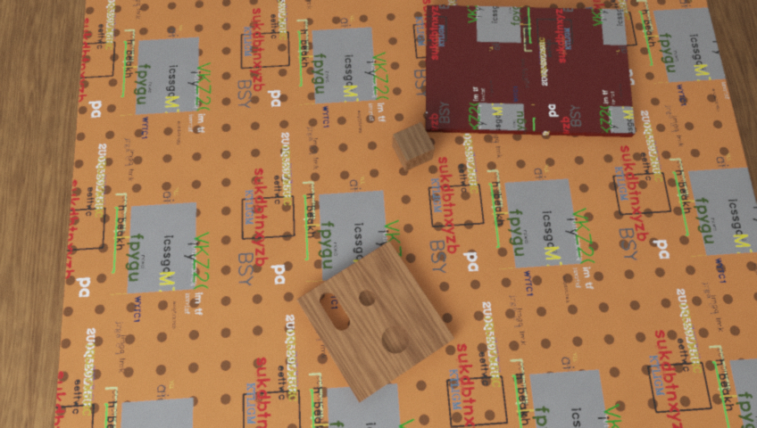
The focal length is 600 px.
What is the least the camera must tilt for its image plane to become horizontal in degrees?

16 degrees

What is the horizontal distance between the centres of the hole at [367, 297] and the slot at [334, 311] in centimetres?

3.7 centimetres

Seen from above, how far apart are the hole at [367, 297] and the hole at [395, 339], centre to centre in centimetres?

5.3 centimetres

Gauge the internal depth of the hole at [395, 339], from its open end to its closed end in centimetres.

0.4 centimetres

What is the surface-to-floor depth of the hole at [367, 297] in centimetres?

0.6 centimetres

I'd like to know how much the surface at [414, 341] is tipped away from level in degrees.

0 degrees

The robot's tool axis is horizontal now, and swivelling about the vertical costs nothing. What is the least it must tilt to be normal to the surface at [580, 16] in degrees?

90 degrees

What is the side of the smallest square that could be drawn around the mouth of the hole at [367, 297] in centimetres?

1.8 centimetres

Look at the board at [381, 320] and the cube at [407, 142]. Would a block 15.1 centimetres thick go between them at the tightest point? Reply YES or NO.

NO

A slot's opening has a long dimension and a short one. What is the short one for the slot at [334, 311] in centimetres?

1.8 centimetres

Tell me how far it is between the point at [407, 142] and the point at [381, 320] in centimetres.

19.7 centimetres

